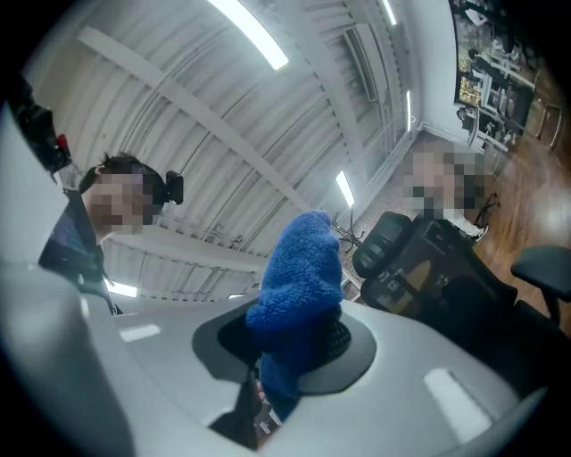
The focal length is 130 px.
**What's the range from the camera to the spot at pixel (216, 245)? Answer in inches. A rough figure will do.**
Estimated at 85 in.

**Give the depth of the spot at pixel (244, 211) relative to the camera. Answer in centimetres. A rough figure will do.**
Maybe 212 cm.

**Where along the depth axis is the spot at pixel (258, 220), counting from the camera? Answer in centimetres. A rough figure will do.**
It's 237 cm away.

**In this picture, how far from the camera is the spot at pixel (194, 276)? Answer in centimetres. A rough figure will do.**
Estimated at 227 cm.

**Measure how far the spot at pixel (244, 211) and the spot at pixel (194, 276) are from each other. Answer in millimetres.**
Estimated: 1682 mm.

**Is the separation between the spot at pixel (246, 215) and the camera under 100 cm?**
no

